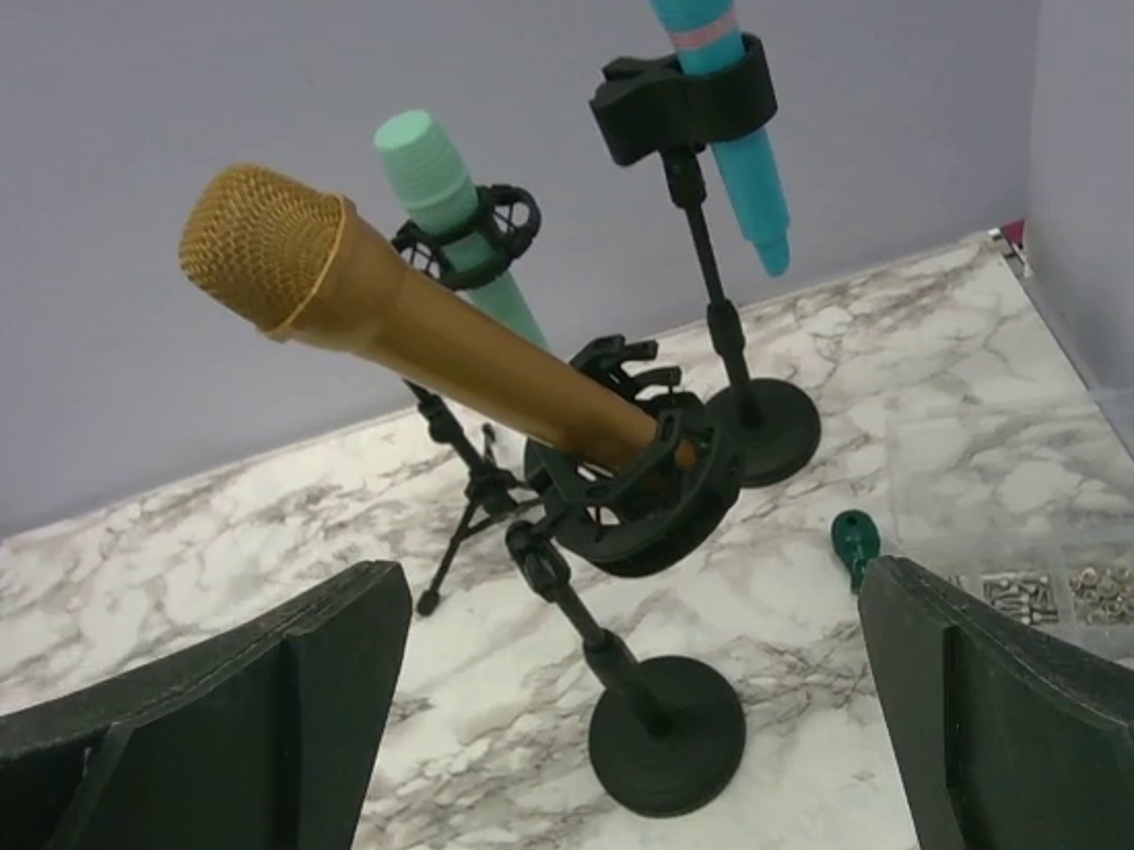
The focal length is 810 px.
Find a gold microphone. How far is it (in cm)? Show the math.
Location: (411, 314)
Edge pixels: (202, 193), (563, 450)
Size in pixels = √((563 − 202)² + (450 − 193)²) = 443 px
Real size ≈ 15.0 cm
Depth = focal length × real size / size in pixels = 810 × 15.0 / 443 = 27.4 cm
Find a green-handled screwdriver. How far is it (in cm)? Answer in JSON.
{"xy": [852, 535], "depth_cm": 57.9}
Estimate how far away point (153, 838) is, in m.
0.076
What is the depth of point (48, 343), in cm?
72.5
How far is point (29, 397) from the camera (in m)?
0.769
